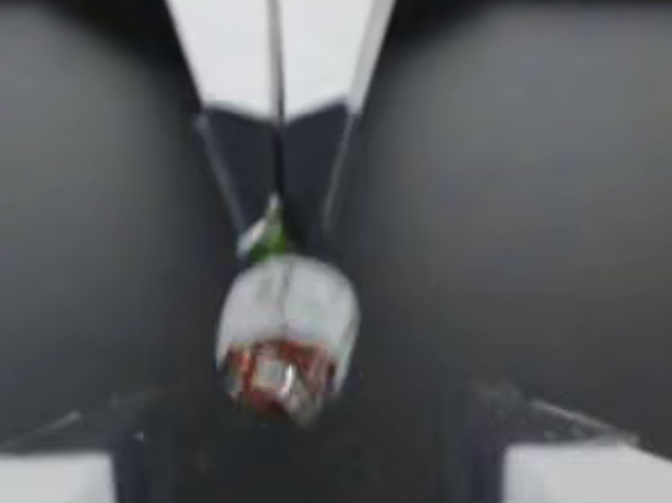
Estimate how far from the lens point (572, 242) is. No need to be exact.
about 48 cm

the camera and point (445, 303) more than 90 cm apart? (Y/N)
N

How far away from the viewer does point (609, 158) sit? No need to be exact.
about 52 cm

Measure the straight-line distance from point (377, 363) to point (609, 158). No need to be exact.
about 14 cm

